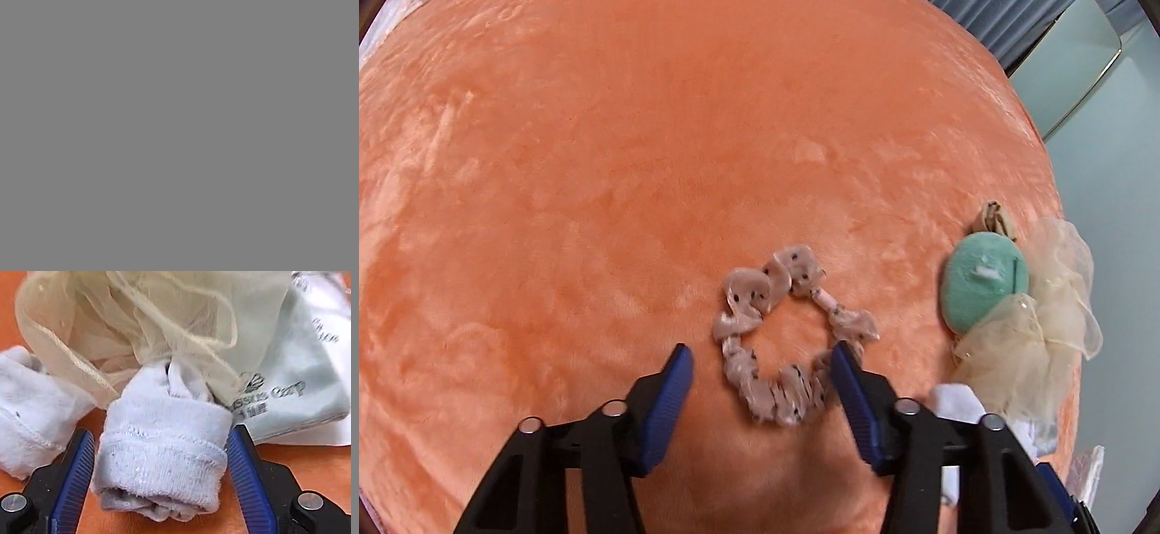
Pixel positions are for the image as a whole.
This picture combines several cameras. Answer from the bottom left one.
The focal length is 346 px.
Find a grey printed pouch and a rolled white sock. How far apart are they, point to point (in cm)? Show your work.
Grey printed pouch: at (297, 390), depth ~ 13.4 cm
Rolled white sock: at (164, 462), depth ~ 11.6 cm
Difference in the image plane ~ 6.0 cm
Depth difference = 13.4 - 11.6 = 1.8 cm
Distance = sqrt(difference in the image plane**2 + depth difference**2) = sqrt(6.0**2 + 1.8**2) = 6.3 cm
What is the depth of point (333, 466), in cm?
14.3
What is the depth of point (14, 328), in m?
0.213
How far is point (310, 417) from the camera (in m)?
0.126
